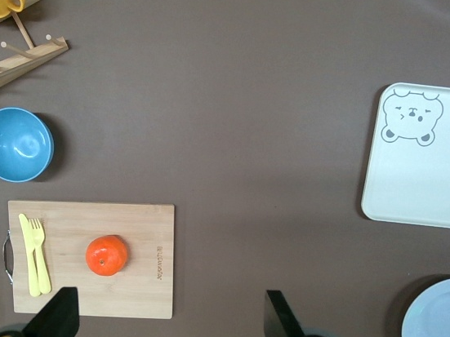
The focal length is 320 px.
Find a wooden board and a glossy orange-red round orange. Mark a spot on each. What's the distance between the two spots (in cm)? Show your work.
Wooden board: at (139, 292), depth ≈ 64.5 cm
Glossy orange-red round orange: at (106, 253), depth ≈ 57.9 cm
Gap across the image ≈ 10.6 cm
Depth gap = 64.5 - 57.9 = 6.6 cm
Straight-line distance = √(gap across the image² + depth gap²) = √(10.6² + 6.6²) = 12.5 cm
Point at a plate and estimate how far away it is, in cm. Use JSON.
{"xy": [426, 326], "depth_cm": 64.6}
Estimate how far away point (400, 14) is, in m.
0.580
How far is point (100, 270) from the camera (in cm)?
58.2
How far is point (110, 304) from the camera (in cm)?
65.0
